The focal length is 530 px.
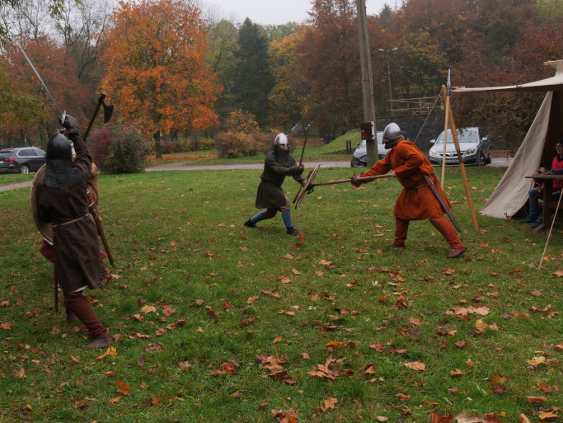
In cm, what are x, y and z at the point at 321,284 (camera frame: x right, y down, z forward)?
(49, 89, 664)

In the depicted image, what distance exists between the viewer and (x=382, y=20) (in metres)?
45.5

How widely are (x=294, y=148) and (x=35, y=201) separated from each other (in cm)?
3159

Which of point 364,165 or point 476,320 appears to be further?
point 364,165

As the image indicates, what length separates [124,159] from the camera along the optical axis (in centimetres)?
2422

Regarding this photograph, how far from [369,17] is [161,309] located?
133ft

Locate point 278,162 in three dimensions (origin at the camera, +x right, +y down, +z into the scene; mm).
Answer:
(-68, -872, 9191)

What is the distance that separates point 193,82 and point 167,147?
24.0ft

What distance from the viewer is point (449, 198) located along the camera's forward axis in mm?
12942

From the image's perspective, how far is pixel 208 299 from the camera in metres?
6.13

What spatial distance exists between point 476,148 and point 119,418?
66.7ft

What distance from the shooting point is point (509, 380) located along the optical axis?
4.23 meters

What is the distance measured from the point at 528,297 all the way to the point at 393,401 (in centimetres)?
283

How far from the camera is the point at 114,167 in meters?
24.3

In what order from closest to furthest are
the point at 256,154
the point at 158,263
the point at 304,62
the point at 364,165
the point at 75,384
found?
the point at 75,384
the point at 158,263
the point at 364,165
the point at 256,154
the point at 304,62

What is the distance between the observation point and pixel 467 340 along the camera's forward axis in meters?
4.97

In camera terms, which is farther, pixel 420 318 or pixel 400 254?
pixel 400 254

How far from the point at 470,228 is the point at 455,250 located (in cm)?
219

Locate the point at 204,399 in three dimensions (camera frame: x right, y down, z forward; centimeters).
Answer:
(-59, 143, 406)

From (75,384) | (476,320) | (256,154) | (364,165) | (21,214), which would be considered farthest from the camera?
(256,154)

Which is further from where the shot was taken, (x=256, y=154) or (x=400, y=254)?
(x=256, y=154)

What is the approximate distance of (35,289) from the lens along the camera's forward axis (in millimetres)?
6663

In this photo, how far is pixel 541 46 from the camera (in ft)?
54.7
